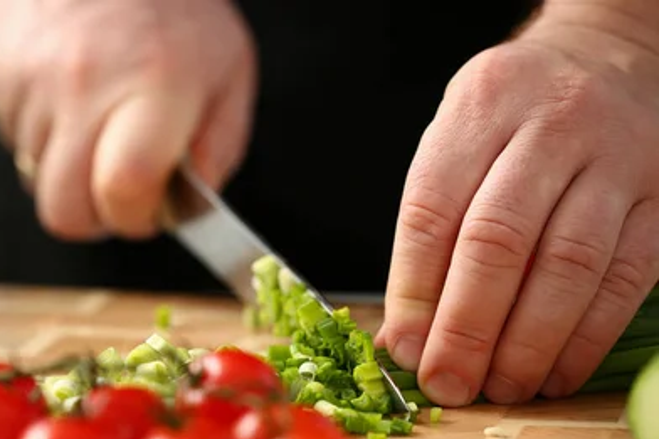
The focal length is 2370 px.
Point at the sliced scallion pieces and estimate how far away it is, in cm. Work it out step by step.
Location: (328, 357)
Edge pixels: (253, 264), (400, 433)
Apparent size = √((400 − 253)² + (433 − 264)²) = 224 px
Actual size ≈ 6.3 cm
Depth = focal length × actual size ÷ apparent size = 2370 × 6.3 ÷ 224 = 66.7 cm
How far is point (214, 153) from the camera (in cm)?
83.5
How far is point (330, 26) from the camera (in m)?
0.850
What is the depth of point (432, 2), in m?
0.838
